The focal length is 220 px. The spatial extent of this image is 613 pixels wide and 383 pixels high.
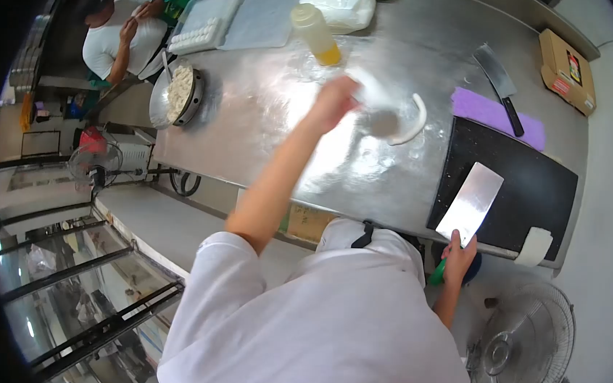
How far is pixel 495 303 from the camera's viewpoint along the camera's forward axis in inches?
25.17

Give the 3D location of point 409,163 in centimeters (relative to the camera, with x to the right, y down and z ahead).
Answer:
(26.9, -7.6, 53.9)

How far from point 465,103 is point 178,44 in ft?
3.532

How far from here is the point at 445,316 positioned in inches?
14.83

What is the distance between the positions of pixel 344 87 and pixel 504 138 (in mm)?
470

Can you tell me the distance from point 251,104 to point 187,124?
1.039 ft

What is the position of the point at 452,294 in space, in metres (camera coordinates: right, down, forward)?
(0.317, 0.228, 0.377)

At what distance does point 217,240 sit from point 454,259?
464 millimetres

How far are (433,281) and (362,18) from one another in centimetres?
72.1

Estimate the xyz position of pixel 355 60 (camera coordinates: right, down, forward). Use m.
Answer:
(0.126, -0.369, 0.535)

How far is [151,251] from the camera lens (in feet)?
3.154

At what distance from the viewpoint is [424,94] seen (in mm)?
497

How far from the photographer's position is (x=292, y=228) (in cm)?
153.9

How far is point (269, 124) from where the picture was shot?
650 mm

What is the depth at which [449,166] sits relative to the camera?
1.568 feet

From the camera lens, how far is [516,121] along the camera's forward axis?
1.270 feet

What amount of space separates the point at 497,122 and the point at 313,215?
117.7 centimetres

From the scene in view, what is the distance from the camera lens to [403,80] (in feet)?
1.695
